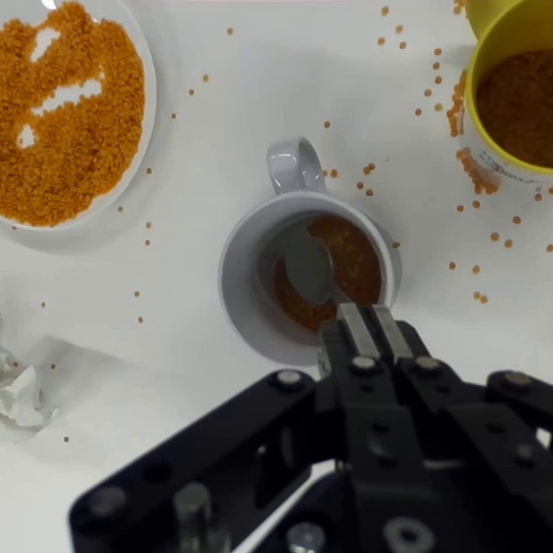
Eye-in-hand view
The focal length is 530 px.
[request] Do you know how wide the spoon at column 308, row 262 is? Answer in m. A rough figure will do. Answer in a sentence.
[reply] A grasp on the spoon at column 308, row 262 requires a jaw opening of about 0.03 metres.
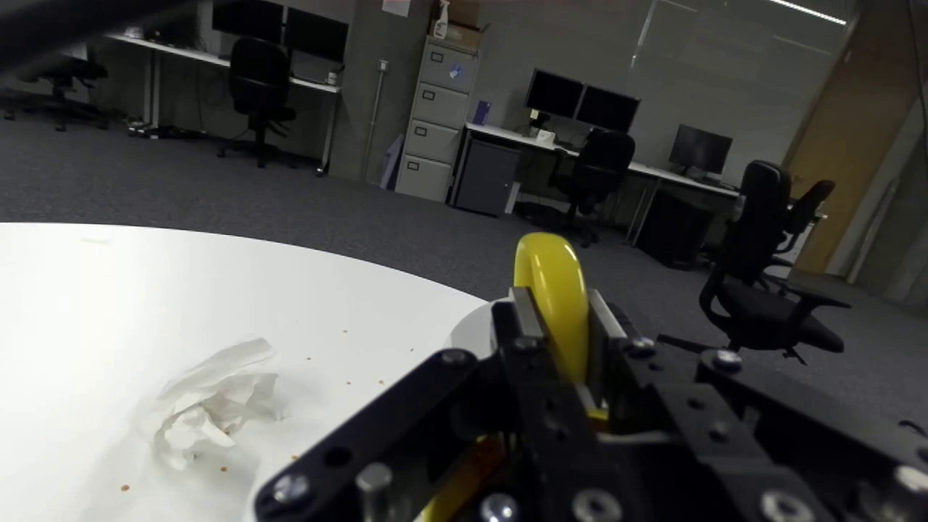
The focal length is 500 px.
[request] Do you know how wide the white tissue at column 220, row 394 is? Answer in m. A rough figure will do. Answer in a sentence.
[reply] A grasp on the white tissue at column 220, row 394 requires a jaw opening of about 0.06 metres.
